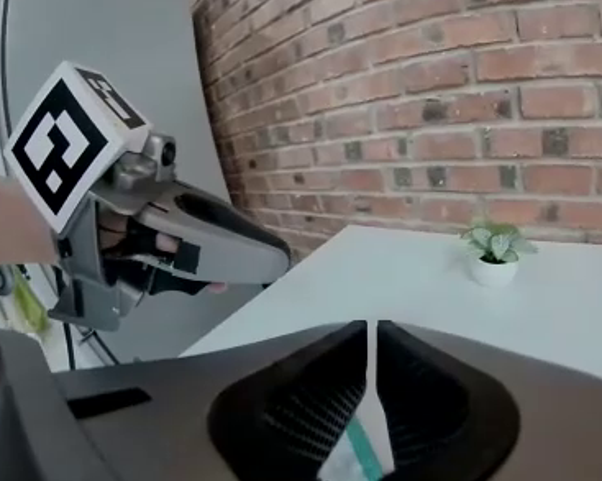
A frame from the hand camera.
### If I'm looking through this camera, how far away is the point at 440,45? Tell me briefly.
Somewhere near 260 millimetres.

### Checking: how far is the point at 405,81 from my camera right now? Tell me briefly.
Somewhere near 328 millimetres.

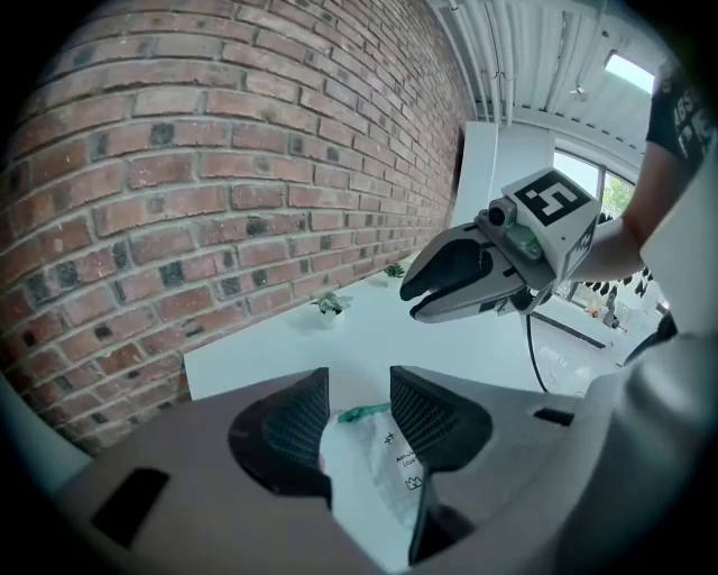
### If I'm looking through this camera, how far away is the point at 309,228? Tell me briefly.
Somewhere near 407 millimetres.

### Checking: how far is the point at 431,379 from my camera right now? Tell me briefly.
Somewhere near 76 millimetres.

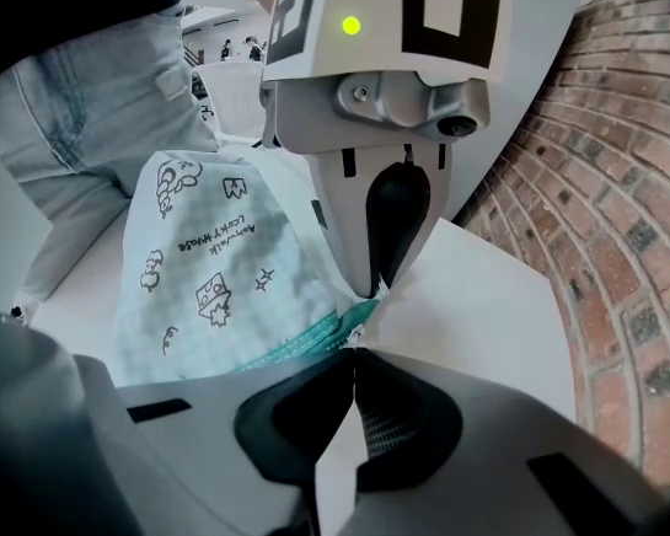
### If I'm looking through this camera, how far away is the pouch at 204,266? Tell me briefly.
Somewhere near 106 millimetres.

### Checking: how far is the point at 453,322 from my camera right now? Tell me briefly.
Somewhere near 142 millimetres.

